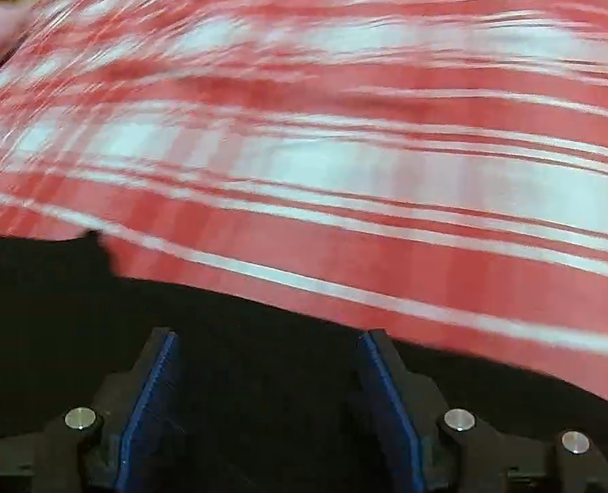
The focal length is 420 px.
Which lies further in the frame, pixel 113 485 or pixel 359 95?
pixel 359 95

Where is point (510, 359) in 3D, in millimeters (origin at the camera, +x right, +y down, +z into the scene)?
(91, 49, 161)

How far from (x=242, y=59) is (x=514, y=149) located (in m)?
0.246

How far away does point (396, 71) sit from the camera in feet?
0.963

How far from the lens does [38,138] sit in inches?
14.70

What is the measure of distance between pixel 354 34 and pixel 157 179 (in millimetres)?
214

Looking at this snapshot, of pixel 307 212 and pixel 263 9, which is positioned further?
pixel 263 9

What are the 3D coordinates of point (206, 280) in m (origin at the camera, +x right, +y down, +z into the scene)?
(-0.054, 0.019, 0.229)

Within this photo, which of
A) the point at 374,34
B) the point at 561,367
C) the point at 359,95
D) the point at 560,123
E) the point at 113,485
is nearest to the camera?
the point at 113,485

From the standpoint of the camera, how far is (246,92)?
314mm

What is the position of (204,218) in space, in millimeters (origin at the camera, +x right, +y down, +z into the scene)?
(-62, -18, 254)

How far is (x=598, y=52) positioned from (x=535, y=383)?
0.279 m

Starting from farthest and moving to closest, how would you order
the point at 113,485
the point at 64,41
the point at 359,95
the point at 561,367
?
the point at 64,41, the point at 359,95, the point at 561,367, the point at 113,485

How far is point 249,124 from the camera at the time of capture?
0.964 ft

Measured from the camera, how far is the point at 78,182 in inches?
12.00

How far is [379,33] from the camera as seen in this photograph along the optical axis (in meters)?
0.329

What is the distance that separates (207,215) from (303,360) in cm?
12.1

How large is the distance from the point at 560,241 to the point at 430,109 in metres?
0.128

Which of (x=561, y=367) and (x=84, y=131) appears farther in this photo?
(x=84, y=131)

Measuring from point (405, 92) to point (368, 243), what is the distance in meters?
0.129

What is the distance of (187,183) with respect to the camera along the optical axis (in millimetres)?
273

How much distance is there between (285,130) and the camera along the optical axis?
0.925 feet

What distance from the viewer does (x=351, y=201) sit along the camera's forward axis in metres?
0.236
